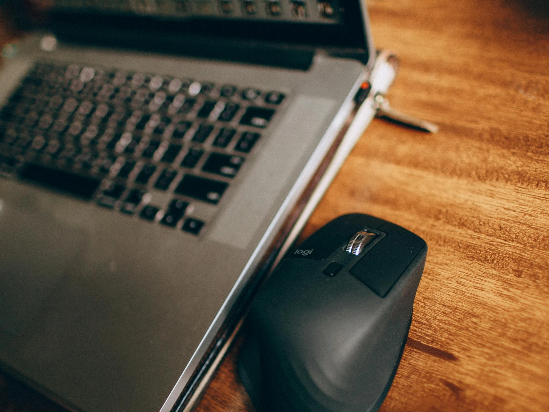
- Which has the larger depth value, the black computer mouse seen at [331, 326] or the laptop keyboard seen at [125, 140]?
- Between the black computer mouse seen at [331, 326] and the laptop keyboard seen at [125, 140], the greater distance from the camera belongs to the laptop keyboard.
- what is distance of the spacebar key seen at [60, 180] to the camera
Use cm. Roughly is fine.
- The spacebar key seen at [60, 180] sits 42 cm from the camera.
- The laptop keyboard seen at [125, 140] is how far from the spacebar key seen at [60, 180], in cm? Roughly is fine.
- The spacebar key seen at [60, 180] and the laptop keyboard seen at [125, 140] are 7 cm apart.
